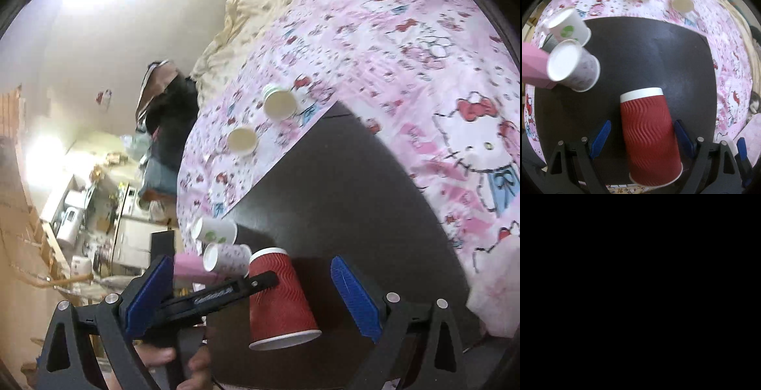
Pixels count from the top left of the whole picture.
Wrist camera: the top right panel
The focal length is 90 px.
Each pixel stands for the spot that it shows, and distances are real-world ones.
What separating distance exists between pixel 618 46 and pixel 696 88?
0.190 metres

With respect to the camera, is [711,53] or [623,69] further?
[711,53]

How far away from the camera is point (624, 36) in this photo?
0.508 ft

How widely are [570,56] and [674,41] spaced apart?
0.202 metres

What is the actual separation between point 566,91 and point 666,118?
0.587 feet

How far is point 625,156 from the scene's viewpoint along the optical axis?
0.506 feet

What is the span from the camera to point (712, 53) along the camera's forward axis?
0.649 ft

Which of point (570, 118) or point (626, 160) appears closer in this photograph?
point (570, 118)

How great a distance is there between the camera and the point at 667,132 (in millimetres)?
97

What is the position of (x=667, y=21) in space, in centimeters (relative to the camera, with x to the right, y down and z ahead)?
(6.5, -19.2, 17.5)

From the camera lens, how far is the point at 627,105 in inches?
4.12

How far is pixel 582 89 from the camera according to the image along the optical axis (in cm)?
13.1

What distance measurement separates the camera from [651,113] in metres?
0.097

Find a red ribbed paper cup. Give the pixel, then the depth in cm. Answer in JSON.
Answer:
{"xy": [647, 134], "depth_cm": 9.1}

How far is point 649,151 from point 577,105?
14.3 centimetres

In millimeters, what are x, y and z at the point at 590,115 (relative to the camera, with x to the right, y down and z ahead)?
(-94, 36, 143)

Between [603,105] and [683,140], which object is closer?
[683,140]

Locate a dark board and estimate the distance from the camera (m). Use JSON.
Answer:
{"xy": [641, 52], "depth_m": 0.161}

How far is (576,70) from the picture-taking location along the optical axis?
8.0cm
